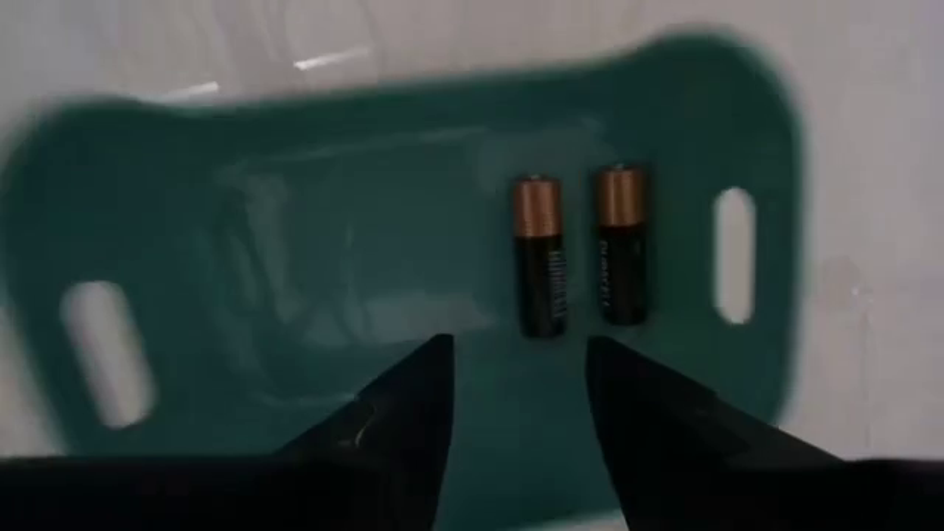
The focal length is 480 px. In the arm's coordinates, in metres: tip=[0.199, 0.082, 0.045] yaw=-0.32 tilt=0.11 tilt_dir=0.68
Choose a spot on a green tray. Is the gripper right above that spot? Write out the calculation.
Green tray: pixel (295, 266)
Where the gripper would land: (498, 286)
Error right in the image ≈ -0.064 m
Error up in the image ≈ 0.008 m
Image right, in the arm's axes = (cos(yaw), sin(yaw)) = (cos(-0.32), sin(-0.32)) = (0.949, -0.315)
Image up, in the arm's axes = (-sin(yaw), cos(yaw)) = (0.315, 0.949)
Move = error right × image right + error up × image up = -0.064 × (0.949, -0.315) + 0.008 × (0.315, 0.949) = (-0.058, 0.028) m
New position = tip + move = (0.199, 0.082) + (-0.058, 0.028) = (0.141, 0.110) m
Distance to move = √((-0.058)² + 0.028²) = 0.064 m
Lined up (within 0.02 m)? 0.064 ≥ 0.02, so no
